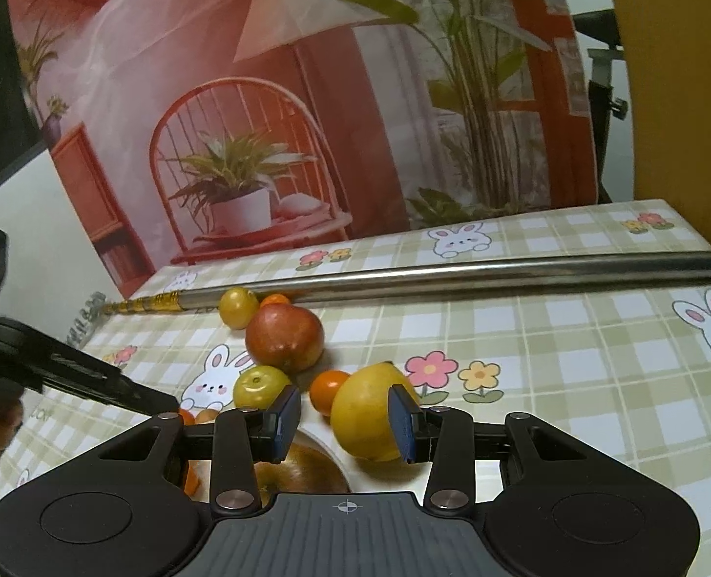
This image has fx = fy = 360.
- From the camera, how far is the lemon at 367,413? Round it.
- ~20 centimeters.
- distance from camera to point 30,263? Round it.
- ~103 centimeters.
- Hey, which is nearer the camera, point 324,527 or point 583,366?
- Point 324,527.
